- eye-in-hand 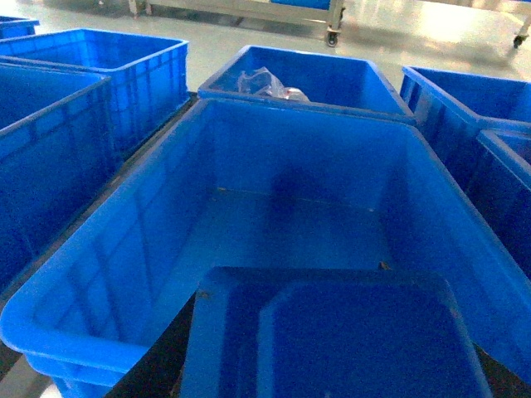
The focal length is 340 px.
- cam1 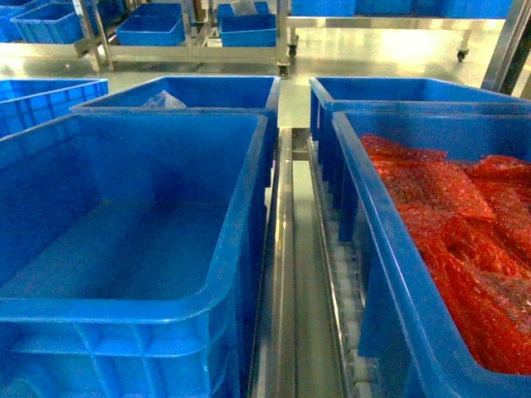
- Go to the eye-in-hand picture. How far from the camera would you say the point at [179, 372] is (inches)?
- roughly 2.6 in
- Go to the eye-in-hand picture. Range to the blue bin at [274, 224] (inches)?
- roughly 20.8 in
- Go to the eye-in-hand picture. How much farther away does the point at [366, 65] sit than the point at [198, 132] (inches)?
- roughly 17.1 in
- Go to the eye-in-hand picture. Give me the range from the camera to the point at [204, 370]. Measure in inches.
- roughly 2.4 in
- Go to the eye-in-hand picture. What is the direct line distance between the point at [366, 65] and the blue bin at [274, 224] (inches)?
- roughly 23.4 in
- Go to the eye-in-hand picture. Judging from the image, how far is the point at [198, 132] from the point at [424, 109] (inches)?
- roughly 21.3 in
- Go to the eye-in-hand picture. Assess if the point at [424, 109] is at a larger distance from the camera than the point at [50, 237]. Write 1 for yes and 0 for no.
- 1
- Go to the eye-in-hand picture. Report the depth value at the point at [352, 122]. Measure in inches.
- roughly 20.1 in
